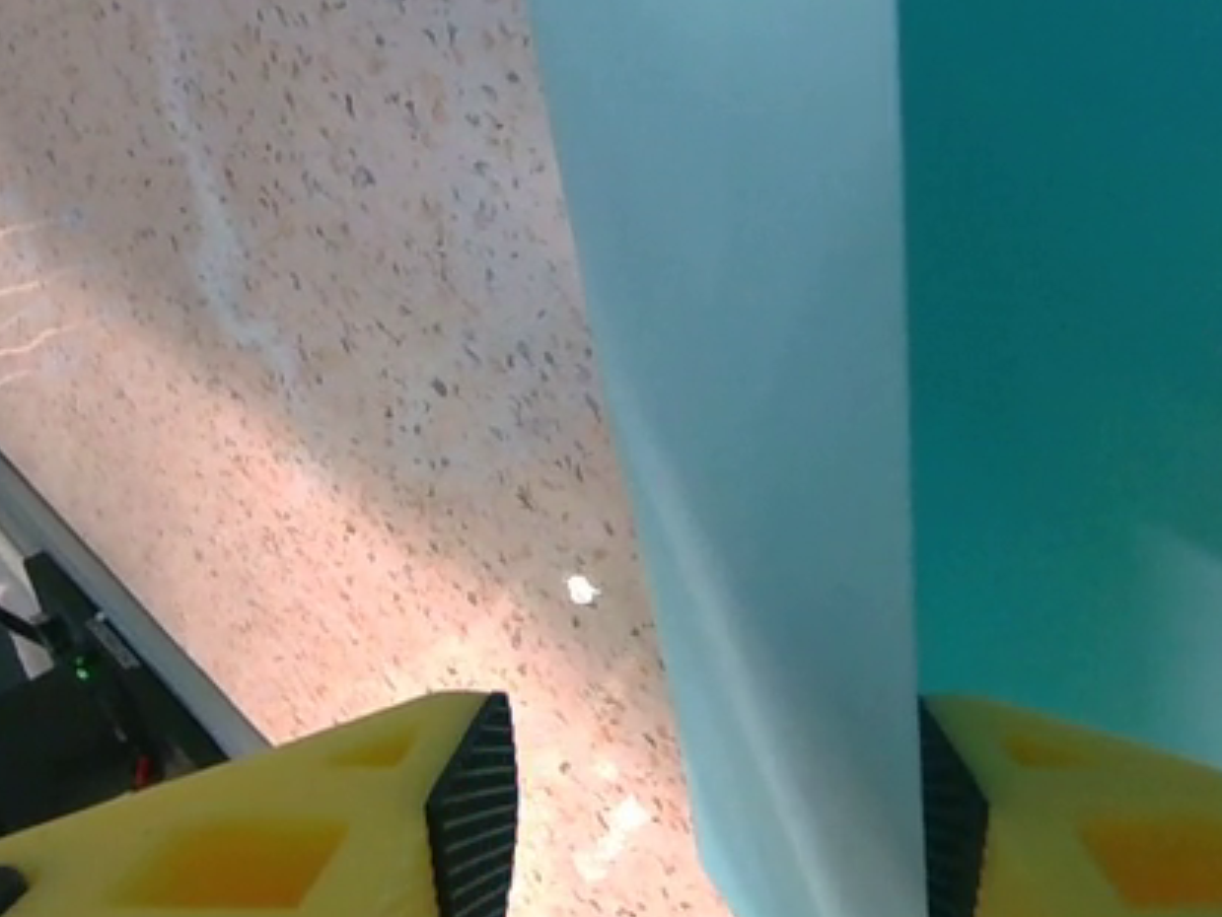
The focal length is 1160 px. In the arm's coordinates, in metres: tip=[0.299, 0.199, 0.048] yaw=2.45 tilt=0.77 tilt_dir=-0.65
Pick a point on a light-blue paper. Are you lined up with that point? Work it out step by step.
Light-blue paper: at (1164, 495)
Where the gripper would land, going straight down: (978, 513)
Error right in the picture ≈ 0.020 m
Error up in the picture ≈ 0.017 m
Picture right, in the arm's axes = (cos(yaw), sin(yaw)) = (cos(2.45), sin(2.45)) = (-0.770, 0.638)
Picture up, in the arm's axes = (-sin(yaw), cos(yaw)) = (-0.638, -0.770)
Move = error right × picture right + error up × picture up = 0.020 × (-0.770, 0.638) + 0.017 × (-0.638, -0.770) = (-0.026, 0.000) m
New position = tip + move = (0.299, 0.199) + (-0.026, 0.000) = (0.273, 0.199) m
Distance to move = √((-0.026)² + 0.000²) = 0.026 m
Lined up (within 0.02 m)? 0.026 ≥ 0.02, so no
